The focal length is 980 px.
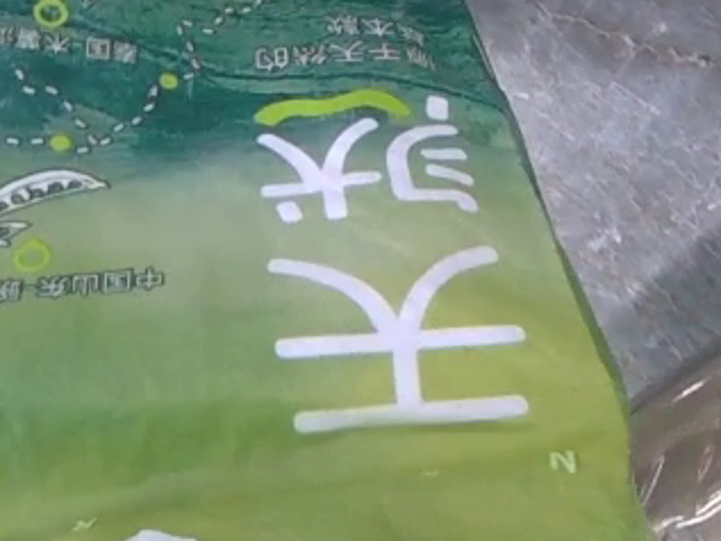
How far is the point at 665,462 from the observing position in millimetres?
208

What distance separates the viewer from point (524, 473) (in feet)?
0.330

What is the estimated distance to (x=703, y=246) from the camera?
0.875 ft

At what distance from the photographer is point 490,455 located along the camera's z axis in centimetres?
10.1

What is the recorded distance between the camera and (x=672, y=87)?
256mm

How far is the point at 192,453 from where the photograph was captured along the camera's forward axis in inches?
3.93

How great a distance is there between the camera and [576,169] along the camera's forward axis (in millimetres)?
279

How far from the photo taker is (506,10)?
0.896 feet
